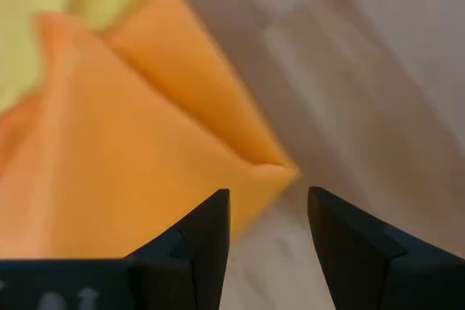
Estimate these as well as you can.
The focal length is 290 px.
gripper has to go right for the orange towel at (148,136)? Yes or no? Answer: No.
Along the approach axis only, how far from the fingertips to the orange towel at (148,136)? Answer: 6.1 centimeters.
